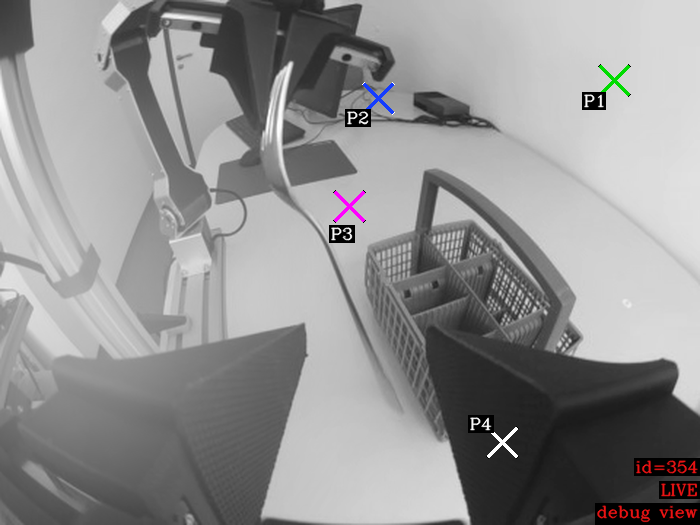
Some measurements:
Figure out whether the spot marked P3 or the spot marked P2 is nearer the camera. the spot marked P3
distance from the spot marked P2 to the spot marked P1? 103.3 cm
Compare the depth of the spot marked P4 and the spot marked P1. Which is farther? the spot marked P1
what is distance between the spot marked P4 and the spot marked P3 63.6 cm
